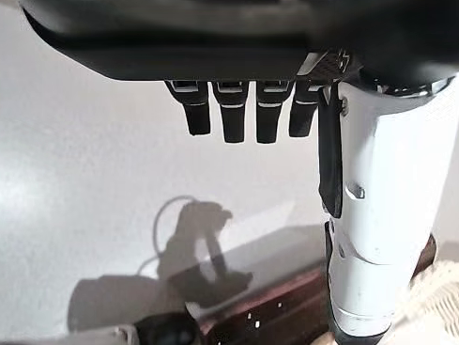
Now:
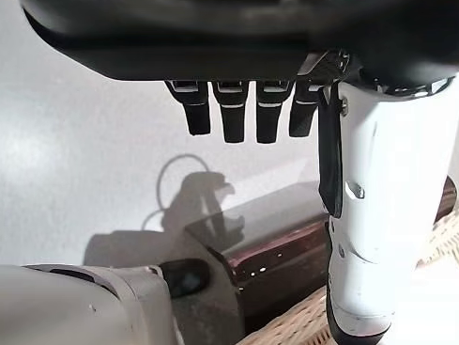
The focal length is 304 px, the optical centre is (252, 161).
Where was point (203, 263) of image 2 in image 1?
[187, 318]
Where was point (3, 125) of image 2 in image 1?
out of view
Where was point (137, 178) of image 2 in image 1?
[121, 227]
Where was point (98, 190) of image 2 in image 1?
[80, 241]
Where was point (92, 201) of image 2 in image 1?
[73, 253]
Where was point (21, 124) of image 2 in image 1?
[5, 174]
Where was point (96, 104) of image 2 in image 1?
[83, 154]
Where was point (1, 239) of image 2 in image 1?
out of view
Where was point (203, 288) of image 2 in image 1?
out of view
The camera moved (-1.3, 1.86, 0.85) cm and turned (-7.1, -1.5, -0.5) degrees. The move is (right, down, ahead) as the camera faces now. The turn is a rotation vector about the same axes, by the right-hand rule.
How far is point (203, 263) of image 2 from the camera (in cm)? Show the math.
Match in image 1: (187, 318)
Lens distortion: small
Without the rotation = (187, 318) rotated by (7.1, 1.5, 0.5) degrees = (197, 272)
Disparity in y = 272 − 263 = 9 px, too small to triangulate
Depth ≈ 59.1 cm
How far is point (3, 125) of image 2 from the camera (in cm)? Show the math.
Match in image 1: out of view, so can't triangulate
Depth ≈ 55.7 cm
